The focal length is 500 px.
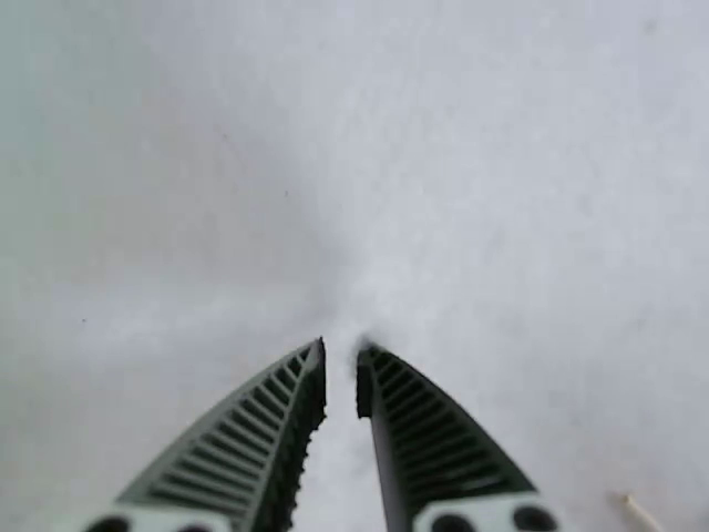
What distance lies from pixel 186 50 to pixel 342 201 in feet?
0.197

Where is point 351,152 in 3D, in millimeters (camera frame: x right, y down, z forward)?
(-1, -33, 145)

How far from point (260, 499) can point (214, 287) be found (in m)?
0.078

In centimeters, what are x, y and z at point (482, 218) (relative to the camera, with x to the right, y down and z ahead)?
(3.8, -1.4, 14.9)

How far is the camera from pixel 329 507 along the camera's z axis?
0.505 ft

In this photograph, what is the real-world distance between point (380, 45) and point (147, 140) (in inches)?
2.80

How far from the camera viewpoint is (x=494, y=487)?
0.085m

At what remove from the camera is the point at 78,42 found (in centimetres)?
13.9

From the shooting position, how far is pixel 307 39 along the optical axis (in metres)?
0.141

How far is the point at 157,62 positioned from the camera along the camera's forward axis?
140 mm

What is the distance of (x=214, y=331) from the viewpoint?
148 mm

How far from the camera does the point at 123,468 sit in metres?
0.150

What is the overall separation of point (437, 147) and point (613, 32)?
0.200 ft

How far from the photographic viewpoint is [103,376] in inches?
5.79

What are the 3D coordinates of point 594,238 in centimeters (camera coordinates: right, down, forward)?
(7.2, -0.8, 15.1)

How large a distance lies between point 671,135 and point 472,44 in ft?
0.216

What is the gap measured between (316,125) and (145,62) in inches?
1.97

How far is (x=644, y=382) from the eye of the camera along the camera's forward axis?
15.6cm
